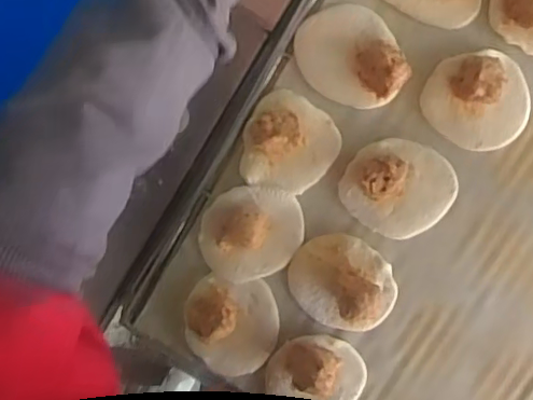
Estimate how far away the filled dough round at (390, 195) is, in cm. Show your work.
Edges: (337, 188), (458, 188)
Physical size ~ 10.9 cm
Size in the image = 458 - 337 = 121 px
Focal length ~ 630 px
Distance = focal length * physical size / size in the image = 630 * 10.9 / 121 = 56.8 cm
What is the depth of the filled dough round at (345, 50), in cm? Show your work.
Edges: (295, 61), (408, 61)
Physical size ~ 10.0 cm
Size in the image = 408 - 295 = 113 px
Distance = focal length * physical size / size in the image = 630 * 10.0 / 113 = 55.8 cm
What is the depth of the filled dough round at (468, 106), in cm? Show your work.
Edges: (419, 100), (531, 100)
Physical size ~ 10.0 cm
Size in the image = 531 - 419 = 112 px
Distance = focal length * physical size / size in the image = 630 * 10.0 / 112 = 56.2 cm
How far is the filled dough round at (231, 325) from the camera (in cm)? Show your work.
Edges: (228, 281), (228, 377)
Physical size ~ 8.9 cm
Size in the image = 377 - 281 = 96 px
Distance = focal length * physical size / size in the image = 630 * 8.9 / 96 = 58.4 cm
